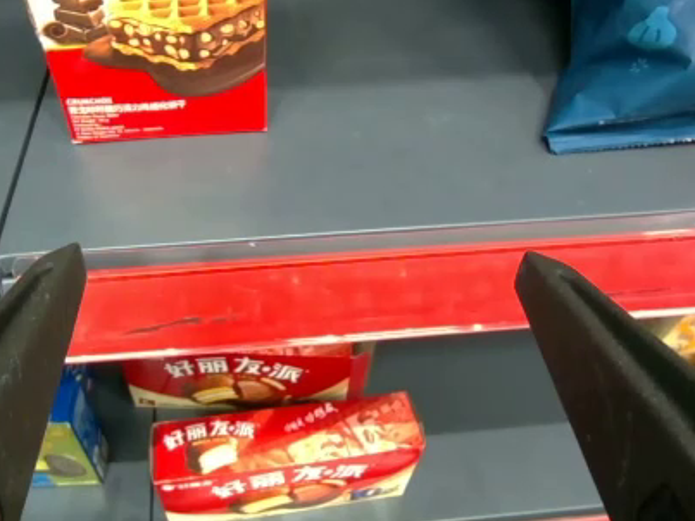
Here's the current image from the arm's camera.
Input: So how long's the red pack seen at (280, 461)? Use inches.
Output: 9
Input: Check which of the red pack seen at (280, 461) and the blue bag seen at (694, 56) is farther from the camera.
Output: red pack
